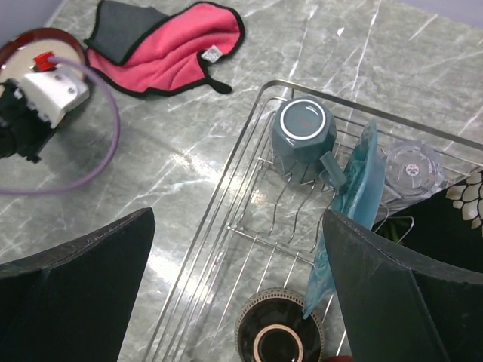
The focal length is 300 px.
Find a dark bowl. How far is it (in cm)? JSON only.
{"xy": [272, 332], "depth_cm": 32.4}
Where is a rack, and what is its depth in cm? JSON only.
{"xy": [255, 239], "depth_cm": 43.2}
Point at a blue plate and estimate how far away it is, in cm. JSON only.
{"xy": [358, 191], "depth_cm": 21.8}
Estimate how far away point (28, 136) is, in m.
0.39
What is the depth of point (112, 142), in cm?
49.5
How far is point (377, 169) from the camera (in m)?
0.25
